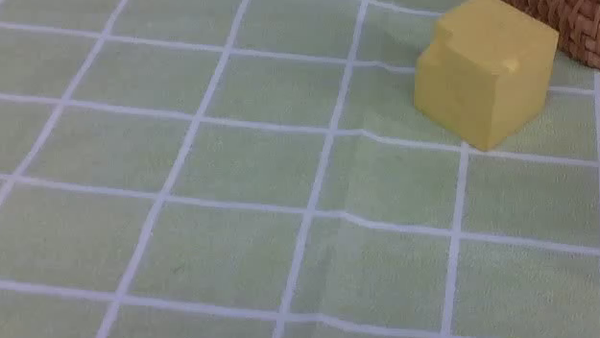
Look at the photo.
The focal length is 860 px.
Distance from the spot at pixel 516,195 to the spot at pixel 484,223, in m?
0.017 m
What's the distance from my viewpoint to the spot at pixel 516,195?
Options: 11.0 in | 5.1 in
11.0 in
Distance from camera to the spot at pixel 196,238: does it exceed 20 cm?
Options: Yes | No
Yes
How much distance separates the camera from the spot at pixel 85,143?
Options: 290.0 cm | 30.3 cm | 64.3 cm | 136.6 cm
30.3 cm
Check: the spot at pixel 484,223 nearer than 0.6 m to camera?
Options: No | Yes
Yes
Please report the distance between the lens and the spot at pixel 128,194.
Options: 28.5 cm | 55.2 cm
28.5 cm
